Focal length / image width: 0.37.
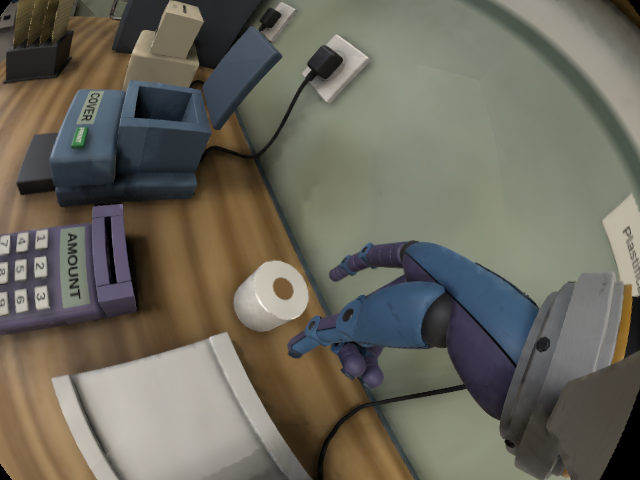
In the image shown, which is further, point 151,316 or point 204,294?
point 204,294

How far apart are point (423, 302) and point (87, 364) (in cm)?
24.3

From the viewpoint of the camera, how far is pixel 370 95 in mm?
238

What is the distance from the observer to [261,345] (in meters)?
0.226

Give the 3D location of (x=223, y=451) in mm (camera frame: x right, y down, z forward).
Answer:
(-71, 156, 113)

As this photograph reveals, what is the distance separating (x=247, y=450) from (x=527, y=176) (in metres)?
0.324

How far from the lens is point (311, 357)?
25.5 cm

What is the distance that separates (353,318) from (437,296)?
0.051 meters

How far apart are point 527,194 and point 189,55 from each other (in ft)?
1.620

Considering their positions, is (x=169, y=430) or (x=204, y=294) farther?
(x=204, y=294)

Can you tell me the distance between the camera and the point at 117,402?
0.288 feet

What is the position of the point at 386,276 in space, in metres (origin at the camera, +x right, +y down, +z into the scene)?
(0.074, 0.041, 0.254)

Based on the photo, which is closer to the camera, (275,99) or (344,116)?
(344,116)

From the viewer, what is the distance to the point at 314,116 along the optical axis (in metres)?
0.297

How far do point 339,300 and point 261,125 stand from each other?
1.057 feet

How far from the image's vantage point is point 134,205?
7.98 inches

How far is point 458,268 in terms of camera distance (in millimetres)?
82

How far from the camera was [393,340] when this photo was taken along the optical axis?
89 millimetres

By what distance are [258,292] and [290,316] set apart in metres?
0.036

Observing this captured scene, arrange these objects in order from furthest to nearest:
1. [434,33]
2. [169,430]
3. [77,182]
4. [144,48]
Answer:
1. [144,48]
2. [434,33]
3. [77,182]
4. [169,430]

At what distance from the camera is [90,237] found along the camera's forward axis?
5.26 inches

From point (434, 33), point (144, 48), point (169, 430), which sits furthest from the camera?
point (144, 48)

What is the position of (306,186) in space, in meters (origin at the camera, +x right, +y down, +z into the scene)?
(-0.019, -0.074, 0.321)
